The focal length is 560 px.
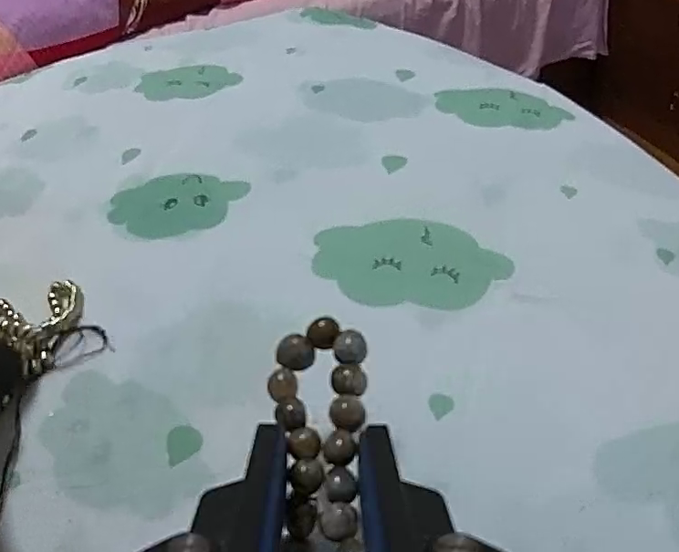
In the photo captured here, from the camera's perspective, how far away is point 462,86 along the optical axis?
28.9cm

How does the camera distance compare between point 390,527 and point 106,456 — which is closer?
point 390,527

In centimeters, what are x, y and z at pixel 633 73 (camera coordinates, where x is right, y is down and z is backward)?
(79.4, -55.0, -128.8)

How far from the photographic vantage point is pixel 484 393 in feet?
0.521

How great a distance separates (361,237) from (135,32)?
2.677 ft

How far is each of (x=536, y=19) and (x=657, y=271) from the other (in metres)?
1.200

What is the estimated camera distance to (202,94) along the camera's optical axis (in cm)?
30.6

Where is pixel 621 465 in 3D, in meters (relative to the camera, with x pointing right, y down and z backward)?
(0.079, 0.051, -0.134)

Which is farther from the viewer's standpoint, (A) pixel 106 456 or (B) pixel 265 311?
(B) pixel 265 311

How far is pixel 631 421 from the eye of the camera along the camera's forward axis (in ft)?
0.472

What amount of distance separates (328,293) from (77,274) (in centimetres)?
10.5

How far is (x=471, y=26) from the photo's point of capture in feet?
3.550

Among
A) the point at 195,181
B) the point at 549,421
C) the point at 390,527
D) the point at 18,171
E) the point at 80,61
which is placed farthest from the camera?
the point at 80,61

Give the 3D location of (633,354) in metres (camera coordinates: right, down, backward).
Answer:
(0.094, 0.024, -0.160)

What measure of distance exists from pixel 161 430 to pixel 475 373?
0.096 m

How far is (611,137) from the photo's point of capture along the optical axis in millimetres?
251

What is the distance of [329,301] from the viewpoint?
191 mm

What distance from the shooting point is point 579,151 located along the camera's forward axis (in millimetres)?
239

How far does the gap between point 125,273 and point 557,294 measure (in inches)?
6.34

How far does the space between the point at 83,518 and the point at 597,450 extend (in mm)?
147

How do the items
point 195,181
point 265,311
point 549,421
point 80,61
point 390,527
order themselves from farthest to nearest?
point 80,61 → point 195,181 → point 265,311 → point 549,421 → point 390,527

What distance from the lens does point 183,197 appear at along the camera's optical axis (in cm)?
23.9

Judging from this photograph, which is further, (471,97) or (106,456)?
(471,97)
